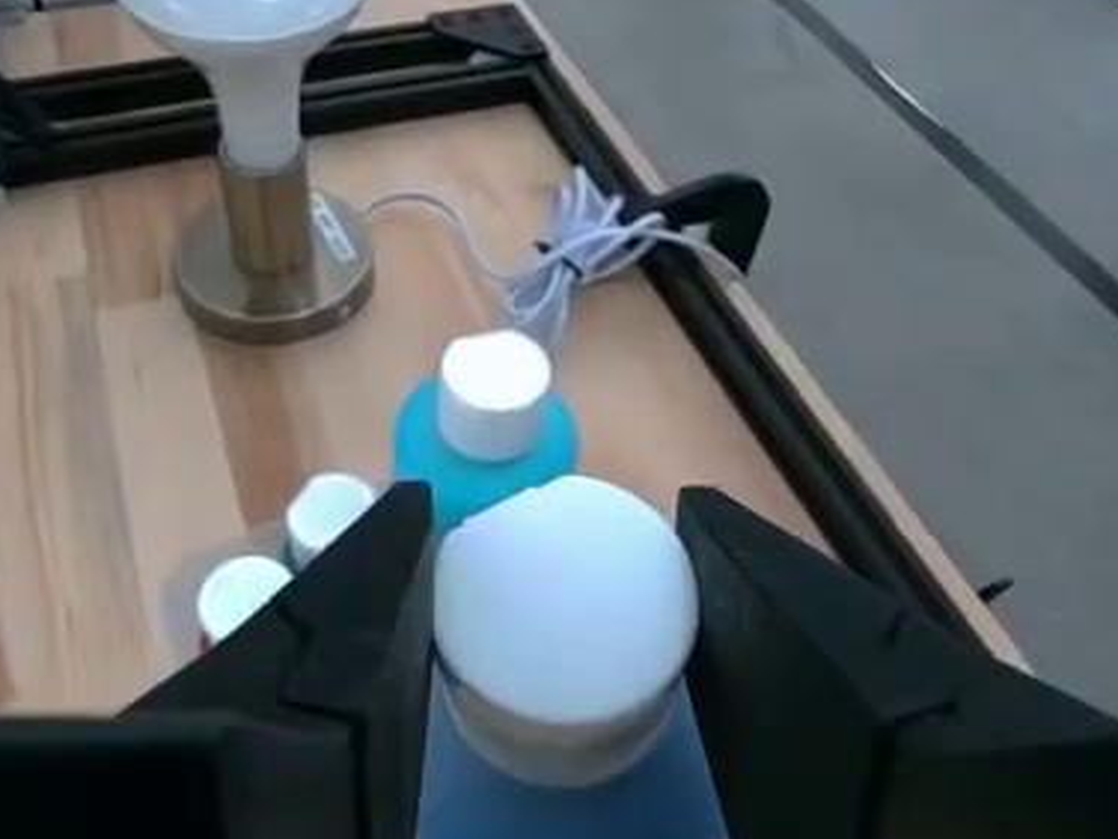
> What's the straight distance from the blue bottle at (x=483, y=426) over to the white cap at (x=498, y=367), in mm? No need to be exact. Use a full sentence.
A string stretched from the blue bottle at (x=483, y=426) to the white cap at (x=498, y=367) would measure 15 millimeters.
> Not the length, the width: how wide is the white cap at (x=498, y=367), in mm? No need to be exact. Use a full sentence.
The breadth of the white cap at (x=498, y=367) is about 26 millimeters.
